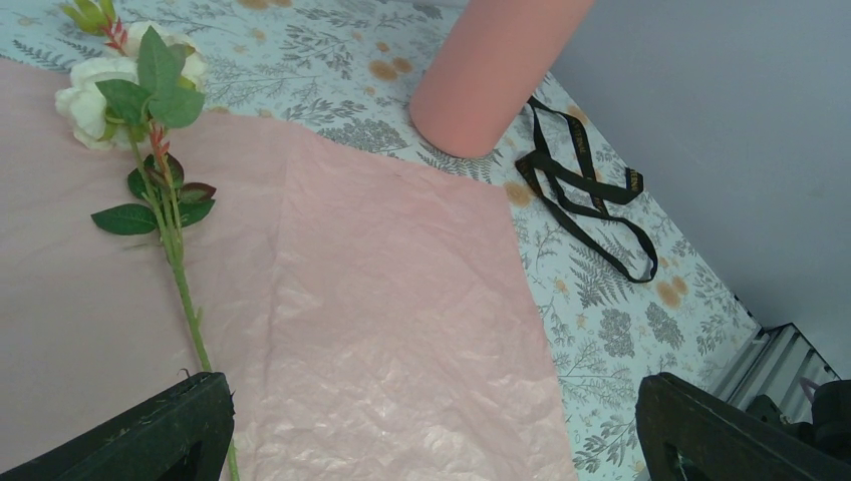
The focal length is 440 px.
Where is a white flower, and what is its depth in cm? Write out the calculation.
Pixel: (80, 102)
Endpoints: (96, 58), (96, 148)
Apparent size = 148 − 58 = 90 px
Real size ≈ 6.8 cm
Depth = focal length × real size / apparent size = 440 × 6.8 / 90 = 33.2 cm
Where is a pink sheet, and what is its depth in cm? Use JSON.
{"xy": [373, 331], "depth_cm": 36.6}
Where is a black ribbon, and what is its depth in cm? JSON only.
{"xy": [539, 160], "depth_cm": 60.1}
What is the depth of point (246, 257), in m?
0.349
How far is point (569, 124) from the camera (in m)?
0.711
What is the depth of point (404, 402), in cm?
34.5
